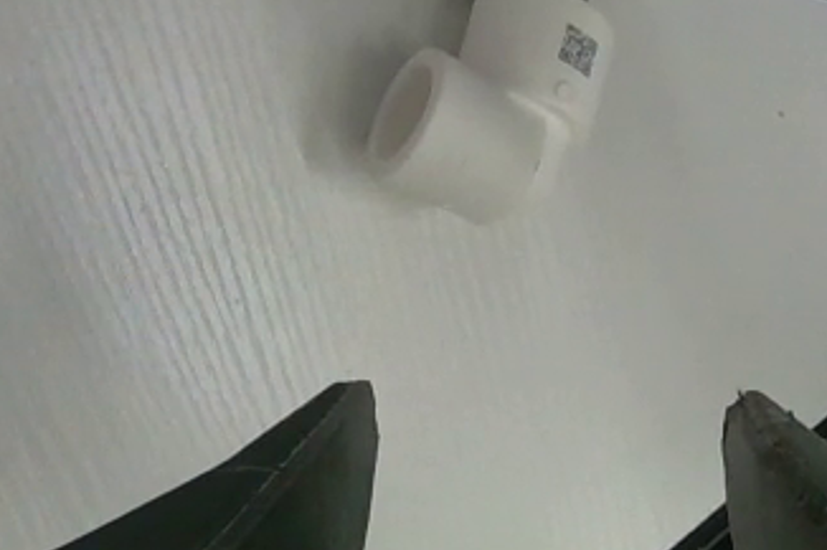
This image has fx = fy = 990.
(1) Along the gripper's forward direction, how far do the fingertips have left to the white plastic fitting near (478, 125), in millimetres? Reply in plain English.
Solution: The forward offset of the white plastic fitting near (478, 125) from the gripper's fingertips along the tool axis is 93 mm.
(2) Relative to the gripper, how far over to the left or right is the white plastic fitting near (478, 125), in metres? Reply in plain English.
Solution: Compared with the fingertips, the white plastic fitting near (478, 125) sits off to the side by 0.016 m left.
